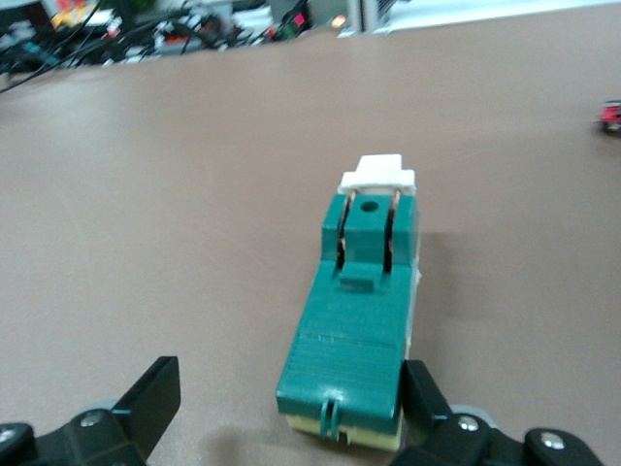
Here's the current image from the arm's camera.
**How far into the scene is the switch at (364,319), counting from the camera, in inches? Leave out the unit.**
5.9

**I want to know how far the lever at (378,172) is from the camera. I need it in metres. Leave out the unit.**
0.199

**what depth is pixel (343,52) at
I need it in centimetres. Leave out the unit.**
54.8

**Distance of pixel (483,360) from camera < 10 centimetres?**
No.

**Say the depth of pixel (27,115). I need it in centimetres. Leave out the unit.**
56.3

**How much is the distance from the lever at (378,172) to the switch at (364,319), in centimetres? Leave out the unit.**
8.4

